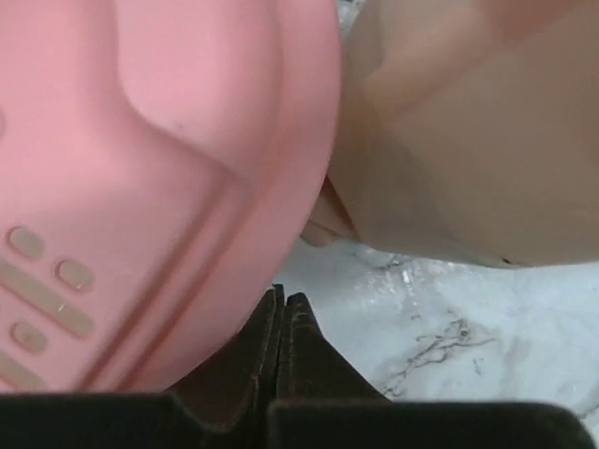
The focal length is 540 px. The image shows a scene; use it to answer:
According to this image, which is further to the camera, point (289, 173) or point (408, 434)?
point (289, 173)

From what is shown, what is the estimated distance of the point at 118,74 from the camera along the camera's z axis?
115mm

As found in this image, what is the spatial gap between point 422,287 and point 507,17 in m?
0.13

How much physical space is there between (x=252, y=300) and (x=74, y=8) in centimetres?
7.5

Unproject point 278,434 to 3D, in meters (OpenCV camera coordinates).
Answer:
(-0.001, 0.013, 0.032)

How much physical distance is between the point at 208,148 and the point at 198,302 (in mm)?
33

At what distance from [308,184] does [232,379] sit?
4.1 centimetres

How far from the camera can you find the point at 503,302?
0.671 ft

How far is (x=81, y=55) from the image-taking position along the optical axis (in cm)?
12.0

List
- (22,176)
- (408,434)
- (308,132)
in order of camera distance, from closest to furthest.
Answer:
(408,434) → (308,132) → (22,176)

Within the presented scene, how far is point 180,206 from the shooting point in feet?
0.38

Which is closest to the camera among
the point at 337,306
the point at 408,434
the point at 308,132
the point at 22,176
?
the point at 408,434

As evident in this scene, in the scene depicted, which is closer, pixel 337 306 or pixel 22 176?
pixel 22 176

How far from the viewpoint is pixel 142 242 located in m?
0.12

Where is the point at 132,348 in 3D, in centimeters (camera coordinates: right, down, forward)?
(-3.7, 2.7, 11.9)

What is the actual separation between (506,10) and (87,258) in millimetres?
99

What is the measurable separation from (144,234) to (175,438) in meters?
0.08

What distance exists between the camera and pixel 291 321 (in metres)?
0.12

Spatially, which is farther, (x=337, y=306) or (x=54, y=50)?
(x=337, y=306)

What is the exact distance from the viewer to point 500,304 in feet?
0.67

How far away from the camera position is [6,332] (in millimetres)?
132

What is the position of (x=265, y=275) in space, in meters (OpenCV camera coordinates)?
(-0.007, 0.010, 0.110)

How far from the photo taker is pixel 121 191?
0.392 ft
